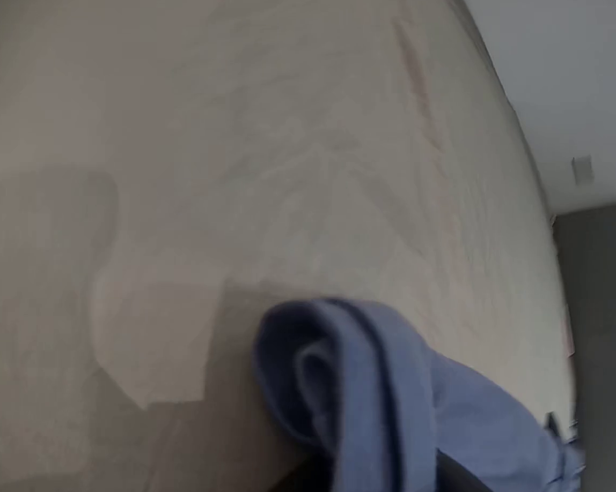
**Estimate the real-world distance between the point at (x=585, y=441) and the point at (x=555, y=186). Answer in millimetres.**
around 1258 mm

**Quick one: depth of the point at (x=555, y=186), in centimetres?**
around 122 cm

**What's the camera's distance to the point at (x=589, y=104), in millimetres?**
around 832 mm

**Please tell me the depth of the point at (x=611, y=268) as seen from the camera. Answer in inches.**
around 35 in

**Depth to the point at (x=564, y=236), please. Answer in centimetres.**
around 119 cm

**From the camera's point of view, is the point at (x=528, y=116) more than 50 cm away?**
yes

